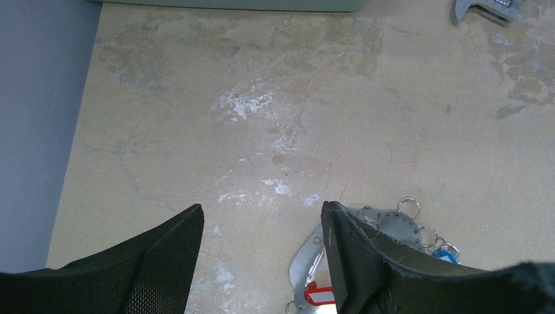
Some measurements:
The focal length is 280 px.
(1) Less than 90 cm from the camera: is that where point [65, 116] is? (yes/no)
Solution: Yes
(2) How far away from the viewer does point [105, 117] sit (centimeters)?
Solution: Approximately 37.3 cm
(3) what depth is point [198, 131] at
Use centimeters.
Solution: Approximately 35.6 cm
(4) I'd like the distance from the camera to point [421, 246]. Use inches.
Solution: Approximately 12.0 in
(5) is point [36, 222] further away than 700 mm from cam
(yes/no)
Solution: No
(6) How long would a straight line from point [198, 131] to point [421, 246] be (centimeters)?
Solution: Approximately 29.5 cm
